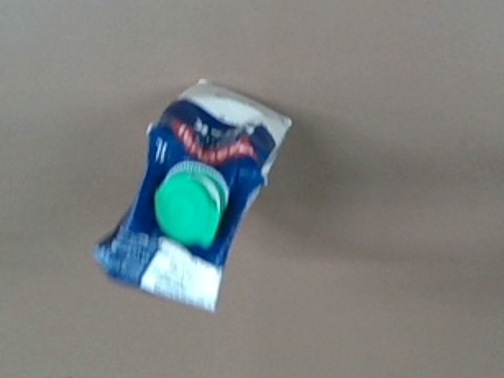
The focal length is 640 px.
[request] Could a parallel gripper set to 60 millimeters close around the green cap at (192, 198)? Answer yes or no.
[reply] yes
